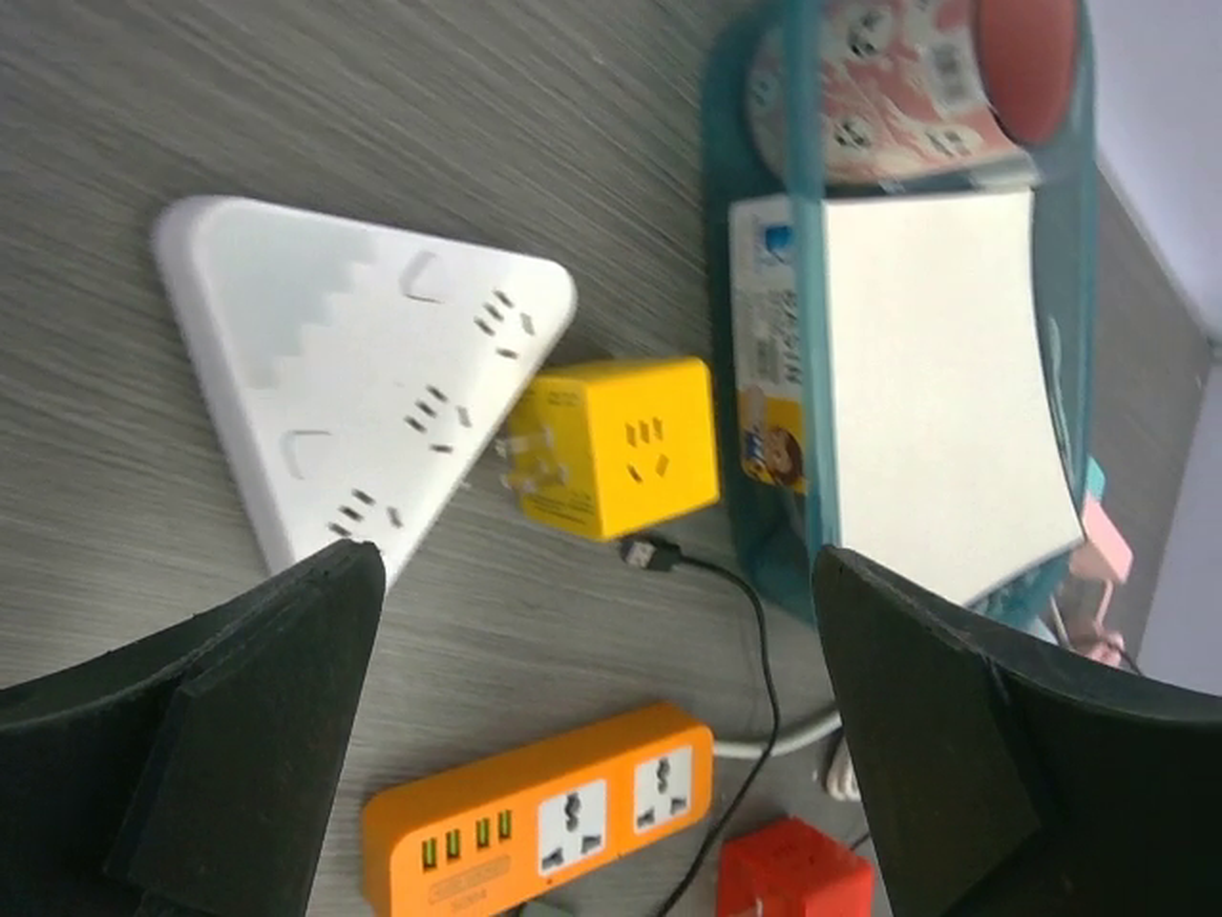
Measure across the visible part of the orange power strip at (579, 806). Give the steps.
Real size ≈ 16.1 cm
Edges: (365, 876), (710, 765)
Size in pixels = √((710 - 365)² + (876 - 765)²) = 362 px
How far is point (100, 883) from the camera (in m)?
0.068
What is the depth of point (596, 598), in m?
0.345
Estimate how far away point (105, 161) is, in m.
0.218
